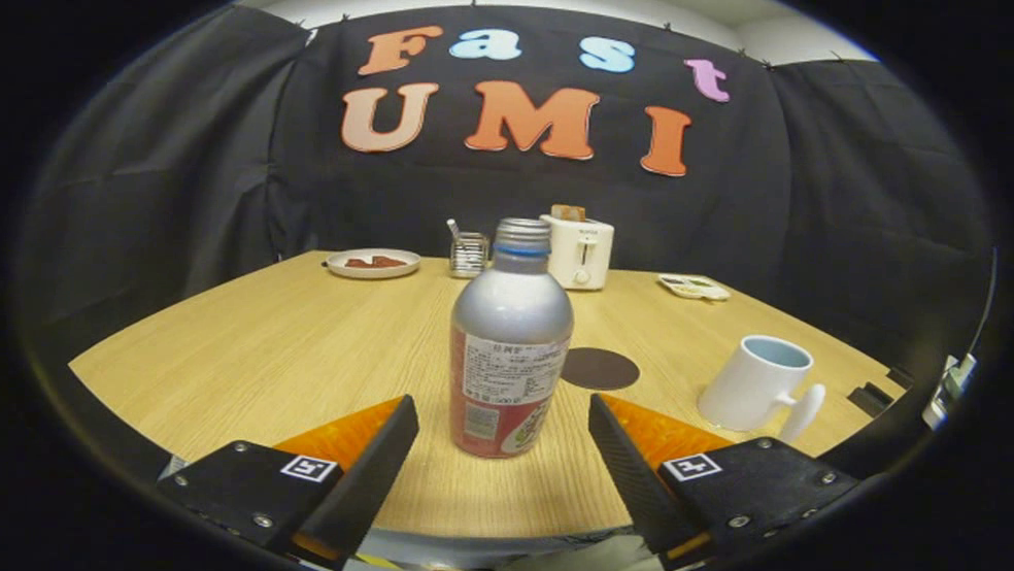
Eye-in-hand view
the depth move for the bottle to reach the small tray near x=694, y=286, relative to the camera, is farther
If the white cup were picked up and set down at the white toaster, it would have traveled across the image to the left.
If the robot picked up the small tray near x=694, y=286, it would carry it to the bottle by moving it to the left in the frame.
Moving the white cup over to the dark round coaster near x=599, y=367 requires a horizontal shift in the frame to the left.
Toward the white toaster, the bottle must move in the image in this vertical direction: up.
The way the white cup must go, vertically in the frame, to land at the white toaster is up.
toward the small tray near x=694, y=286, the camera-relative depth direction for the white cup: farther
